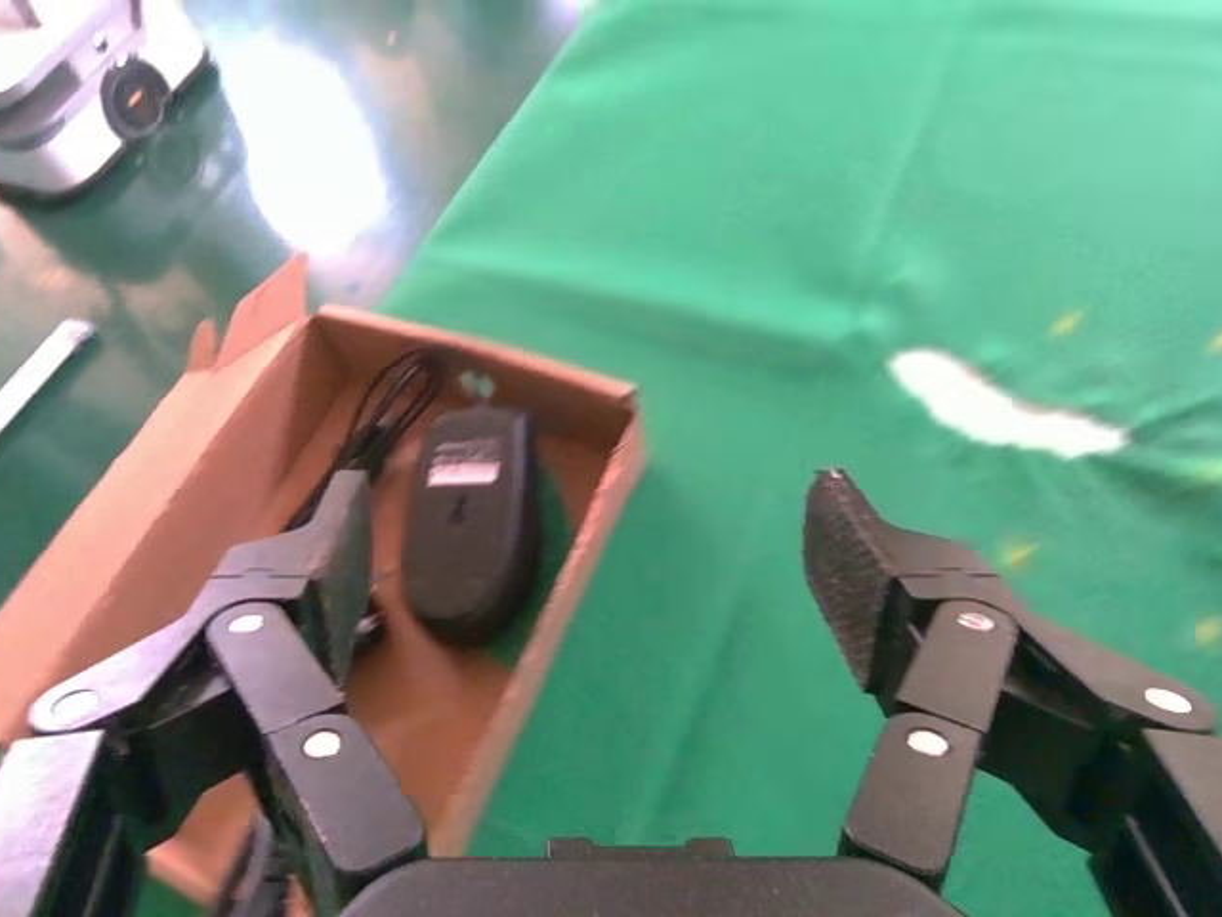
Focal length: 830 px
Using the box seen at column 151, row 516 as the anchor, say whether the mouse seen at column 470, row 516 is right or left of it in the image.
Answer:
right
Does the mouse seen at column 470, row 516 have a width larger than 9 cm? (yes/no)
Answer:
no
